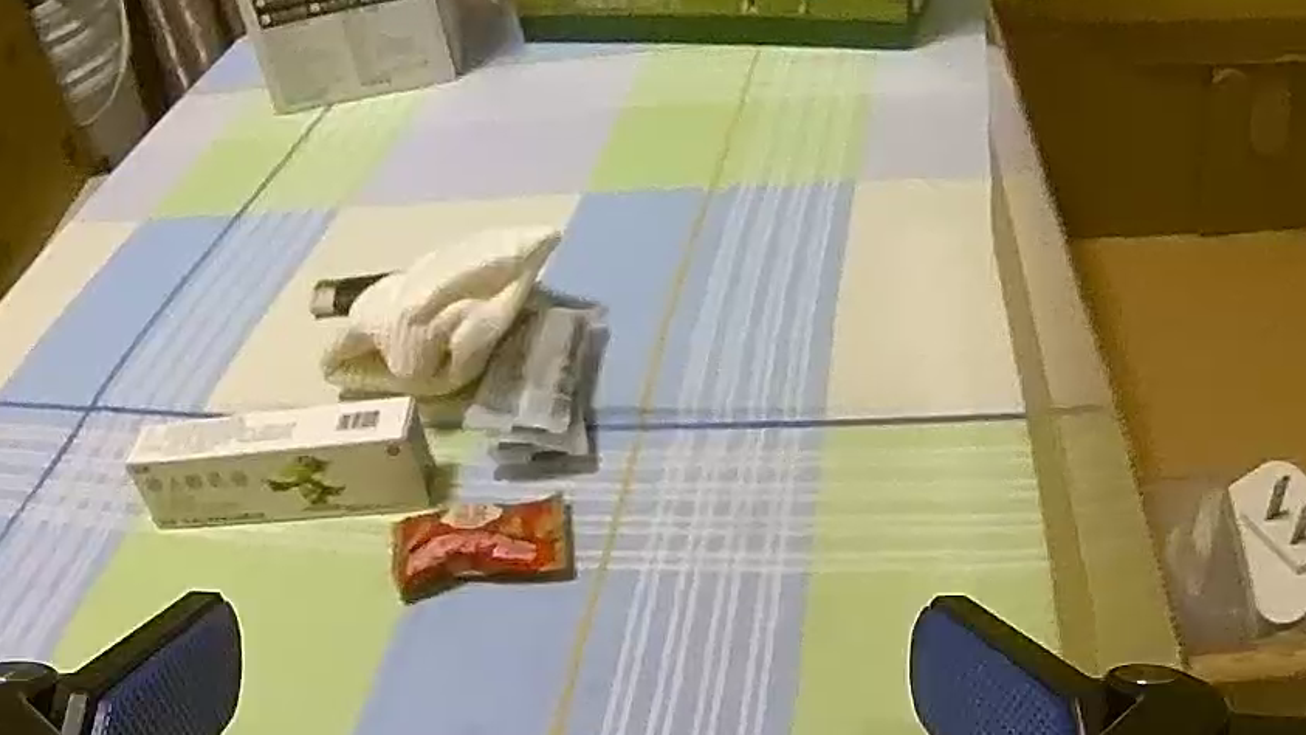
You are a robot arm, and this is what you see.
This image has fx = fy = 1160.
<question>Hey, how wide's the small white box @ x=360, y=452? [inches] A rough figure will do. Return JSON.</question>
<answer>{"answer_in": 2}</answer>
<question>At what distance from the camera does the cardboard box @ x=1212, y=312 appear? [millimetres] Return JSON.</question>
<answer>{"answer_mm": 454}</answer>
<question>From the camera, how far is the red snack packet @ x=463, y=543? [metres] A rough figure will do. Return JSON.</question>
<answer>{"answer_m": 0.43}</answer>
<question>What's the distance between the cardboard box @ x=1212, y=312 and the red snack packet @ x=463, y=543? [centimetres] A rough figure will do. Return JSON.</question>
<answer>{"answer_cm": 33}</answer>
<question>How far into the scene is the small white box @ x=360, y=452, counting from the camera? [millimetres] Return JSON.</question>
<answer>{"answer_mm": 456}</answer>
